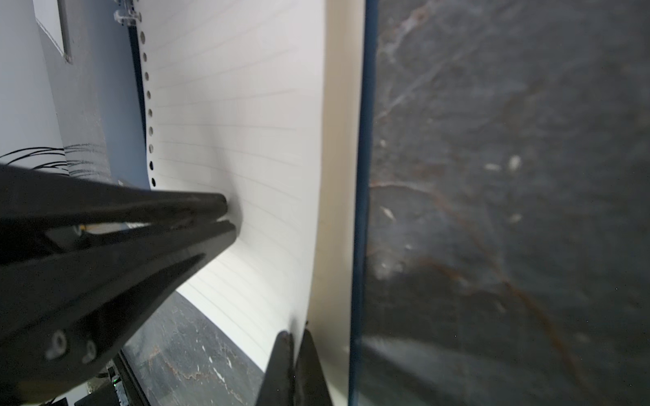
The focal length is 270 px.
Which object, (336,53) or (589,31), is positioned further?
(336,53)

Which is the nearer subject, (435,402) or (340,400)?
(435,402)

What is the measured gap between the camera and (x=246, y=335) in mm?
133

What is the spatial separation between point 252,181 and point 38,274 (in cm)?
6.5

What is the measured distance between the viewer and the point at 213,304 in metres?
0.151

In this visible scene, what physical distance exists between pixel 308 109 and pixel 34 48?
75.0 centimetres

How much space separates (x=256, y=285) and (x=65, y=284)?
0.214 ft

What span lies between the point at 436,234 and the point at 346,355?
0.165 feet

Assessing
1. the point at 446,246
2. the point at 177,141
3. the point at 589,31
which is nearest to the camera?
the point at 589,31

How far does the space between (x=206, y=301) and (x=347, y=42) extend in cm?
14.8

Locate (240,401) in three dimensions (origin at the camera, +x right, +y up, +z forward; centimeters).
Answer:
(-4.9, -10.4, 15.5)

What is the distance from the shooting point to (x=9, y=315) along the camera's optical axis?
57mm

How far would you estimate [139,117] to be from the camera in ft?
0.555

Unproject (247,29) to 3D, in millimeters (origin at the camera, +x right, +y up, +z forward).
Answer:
(-25, 52, 83)

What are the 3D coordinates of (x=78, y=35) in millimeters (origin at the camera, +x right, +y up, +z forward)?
(-258, 164, 248)

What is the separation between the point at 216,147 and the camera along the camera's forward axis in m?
0.111

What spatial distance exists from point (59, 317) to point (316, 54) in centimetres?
9.3

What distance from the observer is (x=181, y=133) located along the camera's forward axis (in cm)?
12.8

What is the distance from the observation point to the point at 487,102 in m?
0.055

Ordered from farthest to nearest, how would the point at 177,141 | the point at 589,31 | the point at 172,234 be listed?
the point at 177,141, the point at 172,234, the point at 589,31

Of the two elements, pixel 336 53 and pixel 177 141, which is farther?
pixel 177 141

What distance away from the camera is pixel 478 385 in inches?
2.70

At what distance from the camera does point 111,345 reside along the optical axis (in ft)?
0.313
